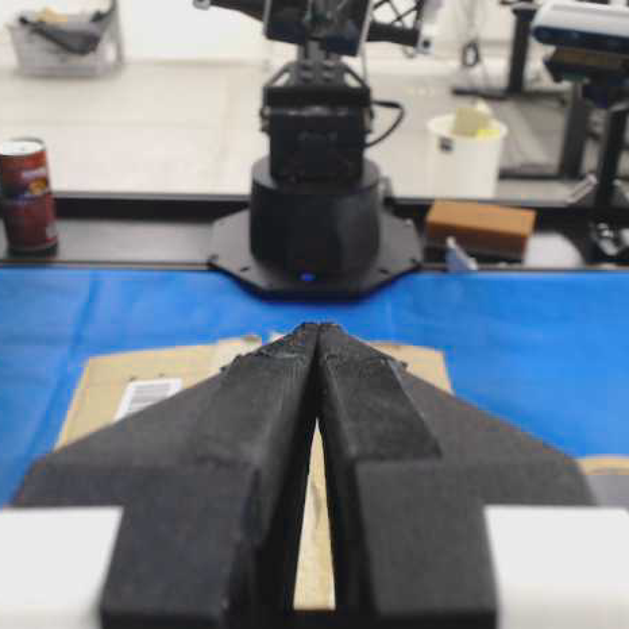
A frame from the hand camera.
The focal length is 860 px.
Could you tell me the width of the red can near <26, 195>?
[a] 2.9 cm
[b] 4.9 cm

b

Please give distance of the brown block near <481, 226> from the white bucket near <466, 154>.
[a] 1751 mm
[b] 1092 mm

a

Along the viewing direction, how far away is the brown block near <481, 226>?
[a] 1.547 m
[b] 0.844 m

b

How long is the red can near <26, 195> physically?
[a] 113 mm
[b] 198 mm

a

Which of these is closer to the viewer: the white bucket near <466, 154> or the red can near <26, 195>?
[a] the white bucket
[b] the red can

b

